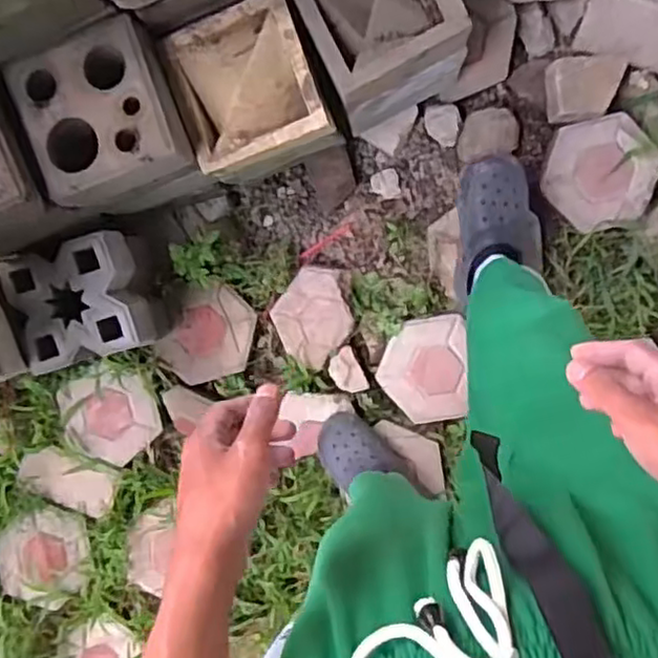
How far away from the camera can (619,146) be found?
4.070 ft

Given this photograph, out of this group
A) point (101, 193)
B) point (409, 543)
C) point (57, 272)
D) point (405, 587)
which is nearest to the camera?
point (405, 587)

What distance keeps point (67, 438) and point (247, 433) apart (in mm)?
1032

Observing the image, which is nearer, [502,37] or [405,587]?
[405,587]

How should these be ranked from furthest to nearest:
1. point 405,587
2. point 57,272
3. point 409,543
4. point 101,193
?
1. point 57,272
2. point 101,193
3. point 409,543
4. point 405,587

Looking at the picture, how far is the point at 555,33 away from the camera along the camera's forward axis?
49.16 inches

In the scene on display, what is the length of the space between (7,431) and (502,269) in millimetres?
971

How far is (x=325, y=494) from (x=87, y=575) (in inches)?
19.16

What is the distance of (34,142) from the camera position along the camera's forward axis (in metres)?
0.965

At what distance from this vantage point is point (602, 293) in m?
1.282

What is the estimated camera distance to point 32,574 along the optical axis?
4.482 feet

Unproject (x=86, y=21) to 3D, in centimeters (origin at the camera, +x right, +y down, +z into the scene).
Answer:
(-31.4, -39.8, 91.0)

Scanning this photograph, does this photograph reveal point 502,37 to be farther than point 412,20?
Yes

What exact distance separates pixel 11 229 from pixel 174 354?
1.507ft

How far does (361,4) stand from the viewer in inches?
38.40

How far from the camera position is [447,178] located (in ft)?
4.260

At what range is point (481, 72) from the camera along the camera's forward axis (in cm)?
125.3

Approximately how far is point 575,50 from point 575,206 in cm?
27.1

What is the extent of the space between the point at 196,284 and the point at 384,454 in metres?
0.468

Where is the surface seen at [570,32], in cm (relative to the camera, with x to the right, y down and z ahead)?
(42.2, -52.0, 124.6)

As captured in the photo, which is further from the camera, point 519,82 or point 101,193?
point 519,82

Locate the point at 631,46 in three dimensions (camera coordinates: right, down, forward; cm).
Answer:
(52.7, -49.2, 124.3)

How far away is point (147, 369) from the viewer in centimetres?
134.5
